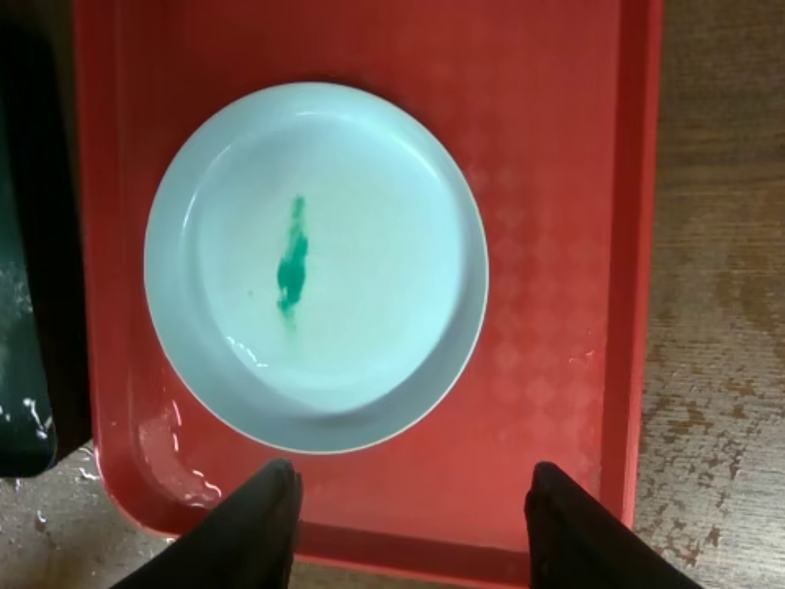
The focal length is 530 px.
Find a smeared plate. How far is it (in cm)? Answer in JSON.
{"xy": [314, 260], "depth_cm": 28.7}
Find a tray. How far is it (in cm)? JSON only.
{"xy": [555, 98], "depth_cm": 25.5}
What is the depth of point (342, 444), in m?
0.284
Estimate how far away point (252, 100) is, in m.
0.282
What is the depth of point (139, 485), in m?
0.323
